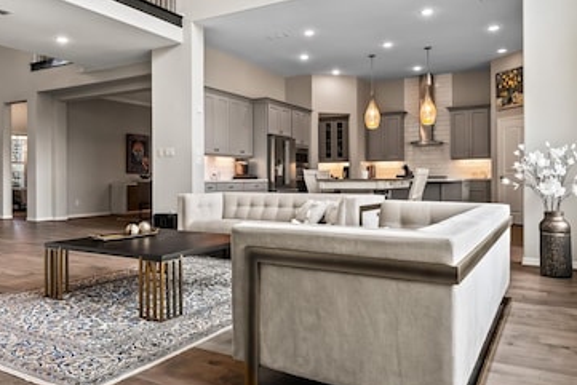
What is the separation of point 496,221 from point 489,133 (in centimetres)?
829

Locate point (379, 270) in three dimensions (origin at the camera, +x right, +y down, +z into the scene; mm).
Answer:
(301, 265, 1638)

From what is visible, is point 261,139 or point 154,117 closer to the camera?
point 154,117

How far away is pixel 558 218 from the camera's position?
458cm

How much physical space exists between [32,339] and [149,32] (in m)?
4.92

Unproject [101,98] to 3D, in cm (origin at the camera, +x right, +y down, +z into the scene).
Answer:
(-435, -218, 1047)

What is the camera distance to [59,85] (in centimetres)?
934

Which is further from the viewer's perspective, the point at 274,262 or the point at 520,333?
the point at 520,333

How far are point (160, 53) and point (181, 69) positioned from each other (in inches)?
20.5

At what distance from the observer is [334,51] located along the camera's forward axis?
8694mm

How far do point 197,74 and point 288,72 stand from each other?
12.5 feet

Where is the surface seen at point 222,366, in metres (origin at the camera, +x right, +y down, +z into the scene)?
(-0.33, 0.86, 2.31)

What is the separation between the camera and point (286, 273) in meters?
1.81

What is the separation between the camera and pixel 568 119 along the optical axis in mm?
5010

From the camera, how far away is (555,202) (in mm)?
5005

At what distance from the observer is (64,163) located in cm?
1021

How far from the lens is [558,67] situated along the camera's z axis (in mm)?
5018

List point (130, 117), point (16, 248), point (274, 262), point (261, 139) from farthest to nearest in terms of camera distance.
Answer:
point (130, 117) → point (261, 139) → point (16, 248) → point (274, 262)

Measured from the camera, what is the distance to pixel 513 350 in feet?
8.65

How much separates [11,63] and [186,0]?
5609mm

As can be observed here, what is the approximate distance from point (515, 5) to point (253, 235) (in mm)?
6366

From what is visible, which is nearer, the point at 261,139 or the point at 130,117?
the point at 261,139

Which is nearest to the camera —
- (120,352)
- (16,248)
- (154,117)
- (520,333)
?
(120,352)
